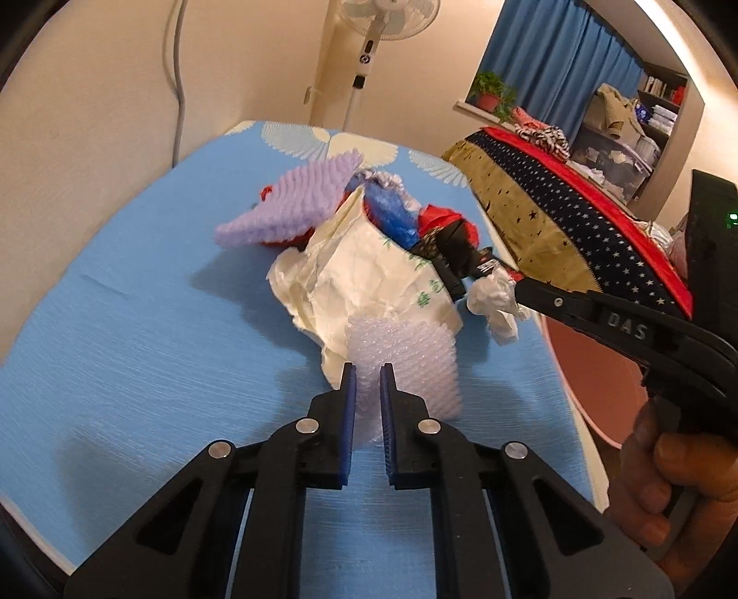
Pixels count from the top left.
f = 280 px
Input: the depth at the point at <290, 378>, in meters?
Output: About 0.16 meters.
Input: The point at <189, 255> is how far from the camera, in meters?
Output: About 0.20 meters.
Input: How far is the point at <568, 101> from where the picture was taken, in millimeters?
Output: About 1511 millimeters.
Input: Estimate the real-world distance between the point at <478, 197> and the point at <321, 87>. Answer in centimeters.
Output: About 104 centimeters.
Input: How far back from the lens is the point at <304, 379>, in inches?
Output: About 6 inches.
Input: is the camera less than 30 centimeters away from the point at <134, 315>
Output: Yes.
